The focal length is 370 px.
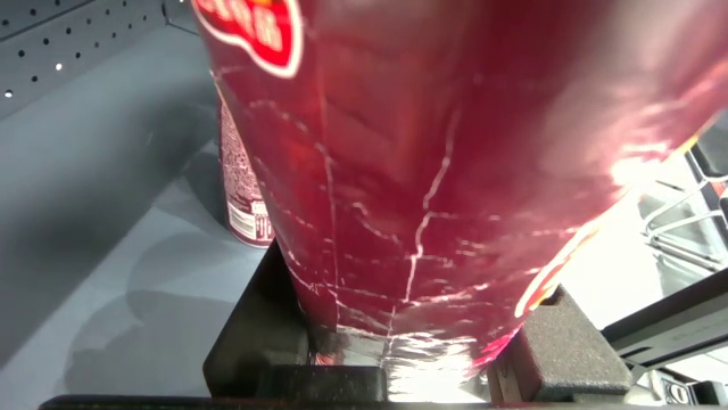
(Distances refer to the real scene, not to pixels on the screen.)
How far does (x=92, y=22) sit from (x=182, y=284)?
1.048 feet

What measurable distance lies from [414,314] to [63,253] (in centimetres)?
29.0

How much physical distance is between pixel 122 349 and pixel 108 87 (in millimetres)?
296

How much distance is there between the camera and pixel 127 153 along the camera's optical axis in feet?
1.118

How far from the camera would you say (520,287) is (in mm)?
62

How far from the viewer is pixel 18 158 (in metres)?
0.305

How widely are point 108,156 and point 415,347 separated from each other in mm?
357

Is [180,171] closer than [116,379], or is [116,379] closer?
[116,379]

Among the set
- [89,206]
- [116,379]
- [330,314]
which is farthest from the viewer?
[89,206]

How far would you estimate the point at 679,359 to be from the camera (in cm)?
36.0

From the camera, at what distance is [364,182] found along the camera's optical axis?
47mm

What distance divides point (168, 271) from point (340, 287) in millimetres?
247

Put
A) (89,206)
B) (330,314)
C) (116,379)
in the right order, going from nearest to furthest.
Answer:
(330,314)
(116,379)
(89,206)

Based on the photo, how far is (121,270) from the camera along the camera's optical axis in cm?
26.2

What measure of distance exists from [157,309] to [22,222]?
12.2 centimetres

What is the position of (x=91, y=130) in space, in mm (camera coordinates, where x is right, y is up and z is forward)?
(-258, 75, 348)

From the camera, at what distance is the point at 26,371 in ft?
0.696

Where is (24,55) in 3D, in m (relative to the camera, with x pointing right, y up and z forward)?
(-0.305, 0.139, 0.332)

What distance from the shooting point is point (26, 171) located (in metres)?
0.299

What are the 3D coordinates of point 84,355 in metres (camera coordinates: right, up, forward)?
(-0.170, -0.087, 0.224)

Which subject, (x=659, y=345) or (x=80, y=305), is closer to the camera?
(x=80, y=305)

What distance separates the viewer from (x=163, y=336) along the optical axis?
9.55 inches

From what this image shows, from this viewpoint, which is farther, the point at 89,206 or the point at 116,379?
the point at 89,206
